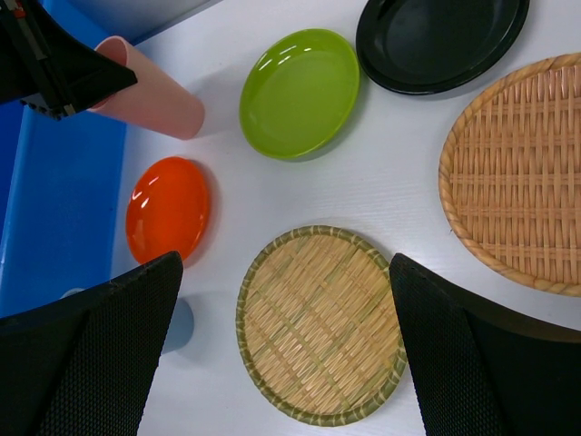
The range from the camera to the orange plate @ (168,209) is 0.473 meters.
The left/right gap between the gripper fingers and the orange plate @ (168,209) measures 0.169 meters to the left.
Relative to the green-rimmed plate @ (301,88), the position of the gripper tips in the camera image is lower.
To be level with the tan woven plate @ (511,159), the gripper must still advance 0.134 meters.
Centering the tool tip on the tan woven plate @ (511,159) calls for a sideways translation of 0.174 meters to the right.
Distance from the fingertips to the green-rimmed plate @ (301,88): 0.298 meters.
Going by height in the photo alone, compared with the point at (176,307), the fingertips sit higher.
